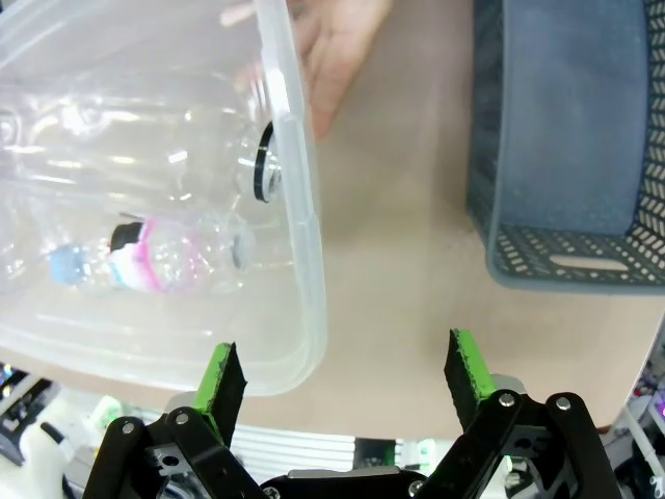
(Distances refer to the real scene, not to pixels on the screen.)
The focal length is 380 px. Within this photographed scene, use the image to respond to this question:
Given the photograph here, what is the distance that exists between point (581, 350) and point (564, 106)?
0.285 m

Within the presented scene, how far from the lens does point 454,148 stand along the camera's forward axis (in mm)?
327

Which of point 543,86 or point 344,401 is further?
point 344,401

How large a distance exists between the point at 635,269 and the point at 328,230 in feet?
0.961

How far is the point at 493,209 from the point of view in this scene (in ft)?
0.729

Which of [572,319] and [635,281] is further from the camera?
[572,319]

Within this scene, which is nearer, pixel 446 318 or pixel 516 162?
pixel 516 162

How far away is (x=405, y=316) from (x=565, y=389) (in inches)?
9.83

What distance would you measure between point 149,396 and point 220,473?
0.509m

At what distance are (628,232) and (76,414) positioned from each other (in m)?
0.965

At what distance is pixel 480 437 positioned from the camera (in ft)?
0.286

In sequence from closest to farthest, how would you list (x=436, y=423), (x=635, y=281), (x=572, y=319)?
(x=635, y=281) → (x=572, y=319) → (x=436, y=423)

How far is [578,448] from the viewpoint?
76mm

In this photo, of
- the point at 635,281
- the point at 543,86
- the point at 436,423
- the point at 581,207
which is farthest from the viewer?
the point at 436,423

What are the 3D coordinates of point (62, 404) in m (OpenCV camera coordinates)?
(-0.567, 0.310, 0.605)

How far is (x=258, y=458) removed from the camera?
72.0 centimetres

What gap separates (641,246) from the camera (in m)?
0.289

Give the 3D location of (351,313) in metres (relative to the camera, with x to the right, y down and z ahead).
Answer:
(0.020, 0.060, 0.400)

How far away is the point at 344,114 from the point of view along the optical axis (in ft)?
1.082

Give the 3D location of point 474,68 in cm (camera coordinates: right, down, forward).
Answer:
(12.8, -17.1, 29.6)

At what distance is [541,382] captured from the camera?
1.323 feet

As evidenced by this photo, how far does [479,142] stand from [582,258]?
0.436 feet

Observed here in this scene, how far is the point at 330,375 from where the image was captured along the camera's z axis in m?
0.434
